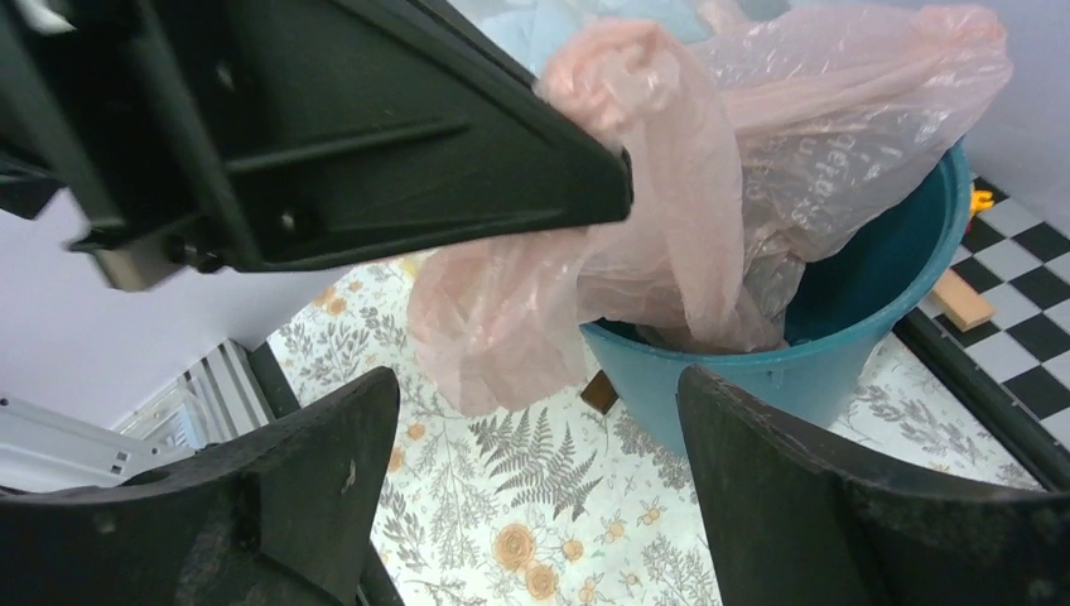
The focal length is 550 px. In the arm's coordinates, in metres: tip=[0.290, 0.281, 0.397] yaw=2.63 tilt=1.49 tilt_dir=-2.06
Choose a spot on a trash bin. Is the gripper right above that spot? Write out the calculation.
Trash bin: pixel (867, 284)
Where the gripper would land: (537, 376)
Error right in the image: about 0.167 m
Error up in the image: about 0.162 m
Image right, in the arm's axes = (cos(yaw), sin(yaw)) = (cos(2.63), sin(2.63)) = (-0.872, 0.490)
Image up, in the arm's axes = (-sin(yaw), cos(yaw)) = (-0.490, -0.872)
Move = error right * image right + error up * image up = 0.167 * (-0.872, 0.490) + 0.162 * (-0.490, -0.872) = (-0.225, -0.059) m
New position = tip + move = (0.290, 0.281) + (-0.225, -0.059) = (0.065, 0.222) m
Distance to move = sqrt((-0.225)^2 + (-0.059)^2) = 0.233 m
Lined up (within 0.02 m)? 0.233 >= 0.02, so no
